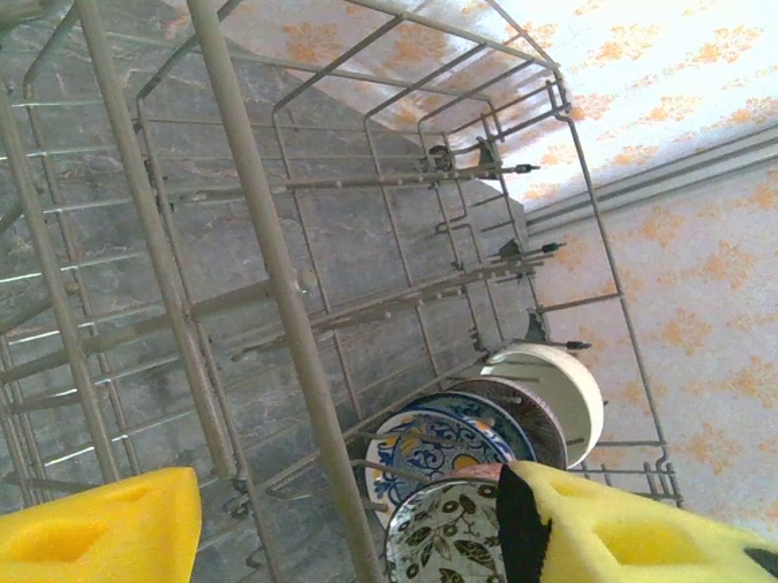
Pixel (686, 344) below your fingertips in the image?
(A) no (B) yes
A
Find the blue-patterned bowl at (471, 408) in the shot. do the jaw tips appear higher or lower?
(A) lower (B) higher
A
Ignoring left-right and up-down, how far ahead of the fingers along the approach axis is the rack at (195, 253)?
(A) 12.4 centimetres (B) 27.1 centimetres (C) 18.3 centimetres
B
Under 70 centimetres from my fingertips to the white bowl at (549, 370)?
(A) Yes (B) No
A
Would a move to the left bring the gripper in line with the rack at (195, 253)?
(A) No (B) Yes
B
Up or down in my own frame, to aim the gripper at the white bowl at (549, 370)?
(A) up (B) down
B
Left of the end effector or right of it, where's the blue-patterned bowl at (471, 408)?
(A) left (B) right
B
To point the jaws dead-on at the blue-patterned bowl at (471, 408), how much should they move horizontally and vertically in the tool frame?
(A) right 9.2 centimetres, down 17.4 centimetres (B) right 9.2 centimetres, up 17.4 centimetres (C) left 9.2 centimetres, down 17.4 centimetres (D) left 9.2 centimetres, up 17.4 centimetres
A
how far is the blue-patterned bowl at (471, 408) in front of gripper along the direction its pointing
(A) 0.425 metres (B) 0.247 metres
B
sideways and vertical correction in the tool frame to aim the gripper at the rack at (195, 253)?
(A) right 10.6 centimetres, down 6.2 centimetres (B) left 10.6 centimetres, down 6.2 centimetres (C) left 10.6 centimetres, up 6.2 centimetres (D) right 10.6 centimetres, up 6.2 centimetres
B
